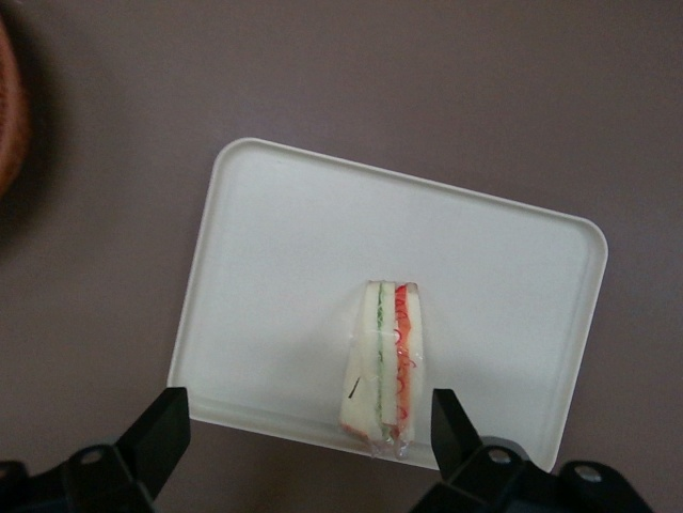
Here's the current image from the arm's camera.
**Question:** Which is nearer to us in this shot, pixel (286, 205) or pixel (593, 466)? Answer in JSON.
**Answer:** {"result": "pixel (593, 466)"}

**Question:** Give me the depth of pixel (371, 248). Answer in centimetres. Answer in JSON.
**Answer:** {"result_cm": 38.9}

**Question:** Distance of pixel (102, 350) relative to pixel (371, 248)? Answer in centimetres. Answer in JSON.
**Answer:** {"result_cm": 27.0}

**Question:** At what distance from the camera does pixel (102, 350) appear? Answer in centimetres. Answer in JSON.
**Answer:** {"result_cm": 38.7}

